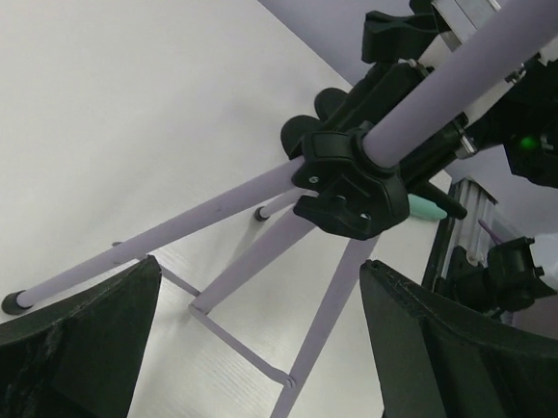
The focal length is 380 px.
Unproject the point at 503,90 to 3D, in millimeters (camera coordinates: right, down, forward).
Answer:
(158, -84, 267)

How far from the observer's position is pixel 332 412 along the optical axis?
42.5 centimetres

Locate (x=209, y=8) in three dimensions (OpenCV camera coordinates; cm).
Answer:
(-12.2, -35.1, 66.7)

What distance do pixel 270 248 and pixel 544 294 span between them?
17.67 inches

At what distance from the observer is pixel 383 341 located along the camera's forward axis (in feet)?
0.390

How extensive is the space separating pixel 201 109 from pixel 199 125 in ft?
0.100

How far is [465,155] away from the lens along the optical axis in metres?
0.256

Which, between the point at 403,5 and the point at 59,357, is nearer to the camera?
the point at 59,357

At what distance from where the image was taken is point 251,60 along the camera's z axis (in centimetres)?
65.4

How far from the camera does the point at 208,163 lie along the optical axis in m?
0.507

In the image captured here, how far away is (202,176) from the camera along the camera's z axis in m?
0.493

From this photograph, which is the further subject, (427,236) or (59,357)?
(427,236)

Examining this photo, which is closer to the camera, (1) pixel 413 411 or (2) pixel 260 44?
(1) pixel 413 411

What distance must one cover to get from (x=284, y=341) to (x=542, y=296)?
1.181 ft

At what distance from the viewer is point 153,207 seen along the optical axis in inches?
17.29

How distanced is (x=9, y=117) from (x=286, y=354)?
406mm

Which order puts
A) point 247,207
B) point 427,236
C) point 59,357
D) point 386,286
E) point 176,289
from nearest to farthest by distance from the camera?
point 59,357 < point 386,286 < point 247,207 < point 176,289 < point 427,236

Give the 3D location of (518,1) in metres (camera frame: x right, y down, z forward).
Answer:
(0.076, -0.066, 0.121)

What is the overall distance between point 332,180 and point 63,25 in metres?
0.505

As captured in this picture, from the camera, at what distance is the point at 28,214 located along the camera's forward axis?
1.219 ft

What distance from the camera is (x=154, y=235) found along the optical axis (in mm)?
232

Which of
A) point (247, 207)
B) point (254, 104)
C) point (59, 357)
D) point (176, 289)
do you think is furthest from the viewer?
point (254, 104)
